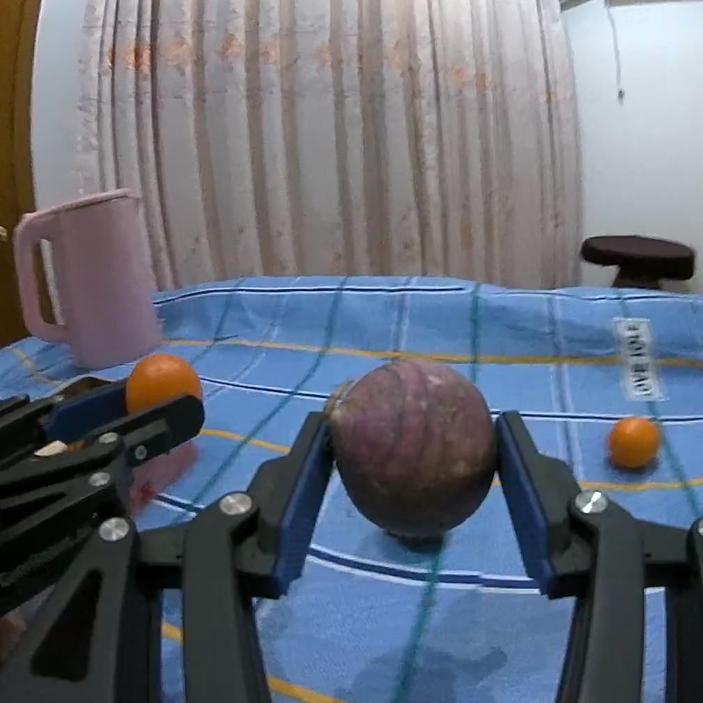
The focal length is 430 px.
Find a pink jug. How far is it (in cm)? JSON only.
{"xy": [101, 267], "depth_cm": 41.4}
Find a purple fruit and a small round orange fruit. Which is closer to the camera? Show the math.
Purple fruit: pixel (413, 440), depth ~ 9.7 cm
Small round orange fruit: pixel (633, 440), depth ~ 23.5 cm
Comparison: 9.7 < 23.5
Answer: purple fruit
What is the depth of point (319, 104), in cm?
123.4
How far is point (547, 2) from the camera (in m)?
1.896
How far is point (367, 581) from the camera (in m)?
0.179
